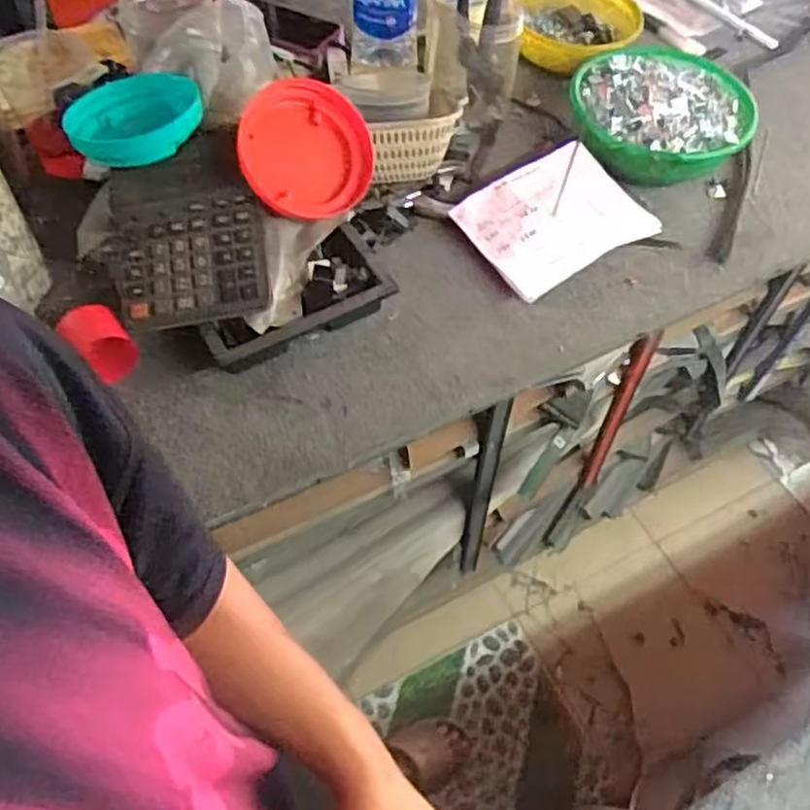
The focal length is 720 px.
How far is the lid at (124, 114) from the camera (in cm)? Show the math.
Endpoints: (67, 139), (202, 99)
Real size ≈ 15.3 cm
Size in the image = sqrt((202 - 67)^2 + (139 - 99)^2) = 141 px
Distance = focal length * real size / size in the image = 720 * 15.3 / 141 = 78.1 cm
